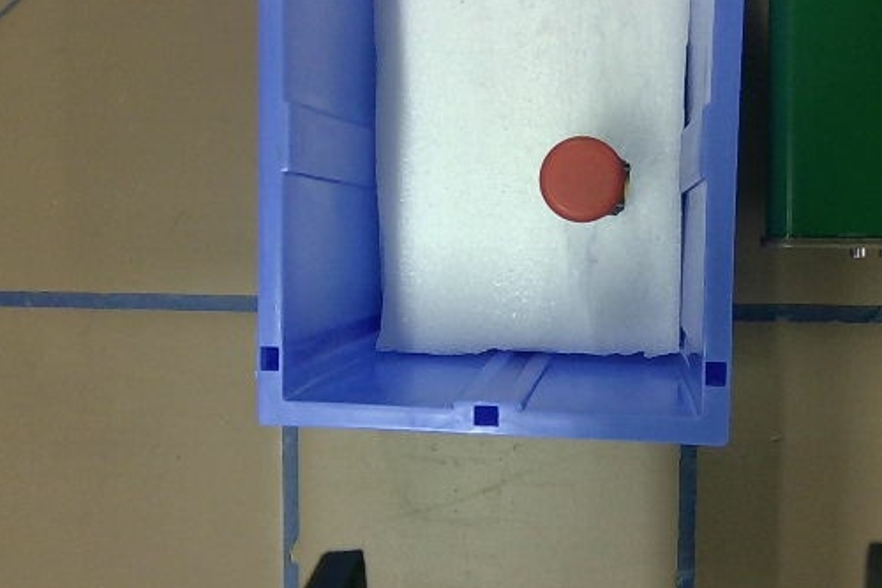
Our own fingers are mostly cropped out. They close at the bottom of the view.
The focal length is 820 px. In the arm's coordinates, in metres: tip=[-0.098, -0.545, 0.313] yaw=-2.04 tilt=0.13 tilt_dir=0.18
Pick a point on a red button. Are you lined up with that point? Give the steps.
Red button: at (583, 170)
Spot straight below the gripper: (616, 407)
Offset right in the image ≈ -0.012 m
Offset up in the image ≈ 0.103 m
Image right, in the arm's axes = (cos(yaw), sin(yaw)) = (cos(-2.04), sin(-2.04)) = (-0.452, -0.892)
Image up, in the arm's axes = (-sin(yaw), cos(yaw)) = (0.892, -0.452)
Move = offset right × image right + offset up × image up = -0.012 × (-0.452, -0.892) + 0.103 × (0.892, -0.452) = (0.097, -0.036) m
New position = tip + move = (-0.098, -0.545) + (0.097, -0.036) = (-0.001, -0.581) m
Length of the move = √(0.097² + (-0.036)²) = 0.103 m
Lined up (within 0.02 m)? 0.103 ≥ 0.02, so no
